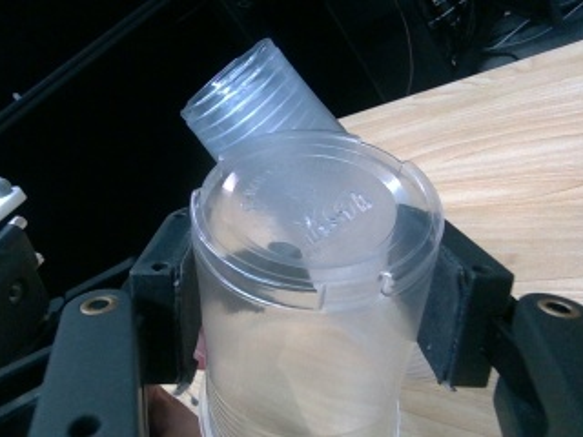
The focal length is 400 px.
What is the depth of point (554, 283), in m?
0.21
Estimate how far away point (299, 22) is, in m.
1.52
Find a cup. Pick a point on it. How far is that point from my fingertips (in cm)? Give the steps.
Where the fingertips would meet: pixel (293, 241), depth ≈ 11.2 cm
Cup: pixel (255, 101), depth ≈ 15.8 cm
Forward = object depth - fingertip depth = 15.8 - 11.2 = 4.6 cm
Right of the fingertips ≈ -1.1 cm
Down from the fingertips ≈ -5.3 cm
Total distance = √(forward² + right² + down²) = √(4.6² + (-1.1)² + (-5.3)²) = 7.1 cm
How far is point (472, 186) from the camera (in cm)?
30.0
